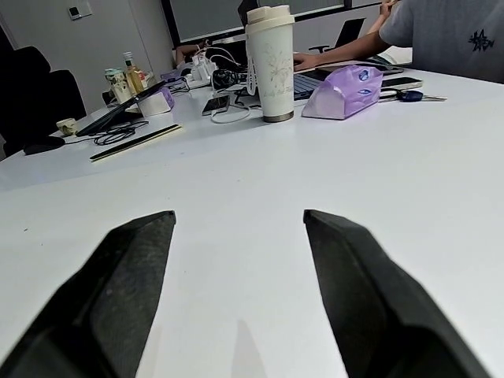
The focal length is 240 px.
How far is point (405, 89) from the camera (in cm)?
50.1
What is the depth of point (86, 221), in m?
0.288
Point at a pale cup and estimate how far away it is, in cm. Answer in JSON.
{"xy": [269, 63], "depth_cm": 41.0}
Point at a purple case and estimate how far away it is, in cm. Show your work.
Pixel: (342, 90)
Edge pixels: (314, 89), (380, 95)
Apparent span = sqrt((380 - 314)**2 + (95 - 89)**2) = 66 px
Real span ~ 12.2 cm
Depth = focal length * real span / apparent span = 240 * 12.2 / 66 = 44.4 cm
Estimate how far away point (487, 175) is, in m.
0.239
